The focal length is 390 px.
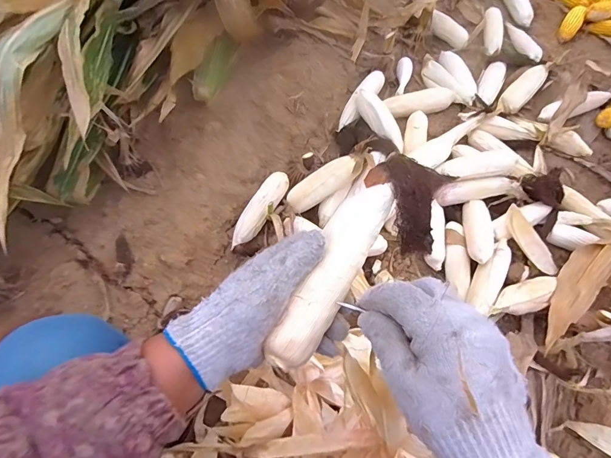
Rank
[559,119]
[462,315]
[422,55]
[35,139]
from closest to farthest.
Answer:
[462,315], [35,139], [559,119], [422,55]

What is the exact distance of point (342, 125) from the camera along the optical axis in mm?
1010

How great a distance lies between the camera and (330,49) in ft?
3.572

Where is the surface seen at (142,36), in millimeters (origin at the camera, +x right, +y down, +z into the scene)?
(-404, -477, 985)

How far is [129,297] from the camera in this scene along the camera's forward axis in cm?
79.5

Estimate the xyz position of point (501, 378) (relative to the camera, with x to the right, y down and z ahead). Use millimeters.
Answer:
(130, 99, 257)

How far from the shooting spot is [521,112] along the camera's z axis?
1070 millimetres

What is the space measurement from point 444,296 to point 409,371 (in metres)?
0.064

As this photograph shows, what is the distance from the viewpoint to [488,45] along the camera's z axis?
1.131m

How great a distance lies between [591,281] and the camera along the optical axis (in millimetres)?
800

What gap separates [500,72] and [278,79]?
2.044ft

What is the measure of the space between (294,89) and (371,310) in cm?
81.8

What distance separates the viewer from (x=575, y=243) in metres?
0.875

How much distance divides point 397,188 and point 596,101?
999mm

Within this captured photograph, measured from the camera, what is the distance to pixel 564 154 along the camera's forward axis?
1.004 meters

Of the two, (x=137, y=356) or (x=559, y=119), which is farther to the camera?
(x=559, y=119)

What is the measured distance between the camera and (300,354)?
1.062ft

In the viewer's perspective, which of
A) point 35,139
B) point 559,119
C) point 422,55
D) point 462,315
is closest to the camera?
point 462,315

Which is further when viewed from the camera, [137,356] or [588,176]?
[588,176]

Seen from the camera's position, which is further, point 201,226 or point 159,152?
point 159,152

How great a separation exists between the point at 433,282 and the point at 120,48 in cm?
98.5

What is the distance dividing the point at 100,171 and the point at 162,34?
0.403 m

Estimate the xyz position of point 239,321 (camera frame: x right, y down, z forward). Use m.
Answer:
(-0.052, 0.072, 0.308)
